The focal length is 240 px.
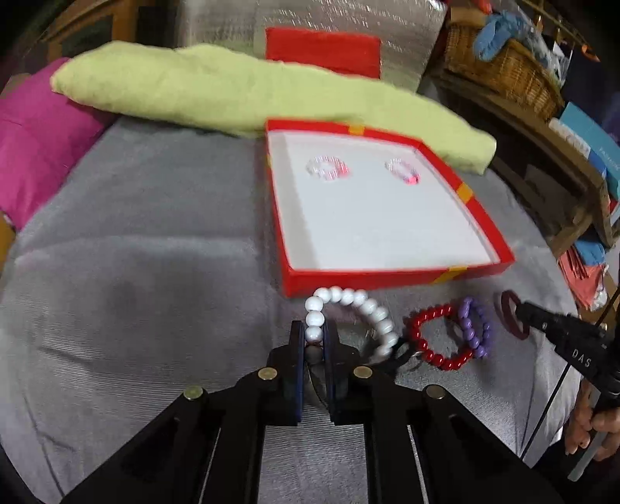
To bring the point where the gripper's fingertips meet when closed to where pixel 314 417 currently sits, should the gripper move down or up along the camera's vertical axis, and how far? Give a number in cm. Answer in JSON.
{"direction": "down", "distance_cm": 5.2}

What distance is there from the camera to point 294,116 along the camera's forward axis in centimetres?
29.4

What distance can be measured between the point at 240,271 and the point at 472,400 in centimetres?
20.6

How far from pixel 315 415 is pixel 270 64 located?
19.81 inches

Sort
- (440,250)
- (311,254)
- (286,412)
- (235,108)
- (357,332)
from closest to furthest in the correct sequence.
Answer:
(286,412), (357,332), (311,254), (440,250), (235,108)

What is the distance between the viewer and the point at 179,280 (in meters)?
0.15

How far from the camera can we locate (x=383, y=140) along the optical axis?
1.109 feet

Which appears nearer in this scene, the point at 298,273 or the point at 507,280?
the point at 298,273

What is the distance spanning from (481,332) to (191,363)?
9.11 inches

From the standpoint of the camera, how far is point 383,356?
5.11 inches

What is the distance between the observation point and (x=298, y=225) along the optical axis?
0.20m

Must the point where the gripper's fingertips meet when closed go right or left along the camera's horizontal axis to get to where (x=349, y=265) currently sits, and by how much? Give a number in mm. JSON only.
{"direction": "right", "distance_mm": 31}

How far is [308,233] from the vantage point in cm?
19.4

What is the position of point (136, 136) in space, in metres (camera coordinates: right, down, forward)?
(-0.269, -0.202, 0.257)

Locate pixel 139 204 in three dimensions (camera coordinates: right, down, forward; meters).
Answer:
(-0.170, -0.061, 0.188)

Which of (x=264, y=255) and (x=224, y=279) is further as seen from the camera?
(x=264, y=255)

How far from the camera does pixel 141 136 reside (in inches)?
10.18

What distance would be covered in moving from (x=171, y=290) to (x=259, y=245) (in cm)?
7.8

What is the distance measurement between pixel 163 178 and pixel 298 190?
0.505ft

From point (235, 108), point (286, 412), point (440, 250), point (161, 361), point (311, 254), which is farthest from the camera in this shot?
point (235, 108)

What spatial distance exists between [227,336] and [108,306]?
0.10 m

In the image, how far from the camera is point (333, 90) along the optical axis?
0.31m

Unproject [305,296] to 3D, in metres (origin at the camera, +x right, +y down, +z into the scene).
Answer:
(-0.003, 0.021, 0.163)

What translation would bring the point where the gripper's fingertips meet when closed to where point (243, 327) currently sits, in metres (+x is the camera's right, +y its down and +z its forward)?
(-0.042, 0.004, 0.014)

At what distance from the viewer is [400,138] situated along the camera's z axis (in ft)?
1.11

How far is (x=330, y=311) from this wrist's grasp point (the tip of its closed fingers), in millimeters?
34
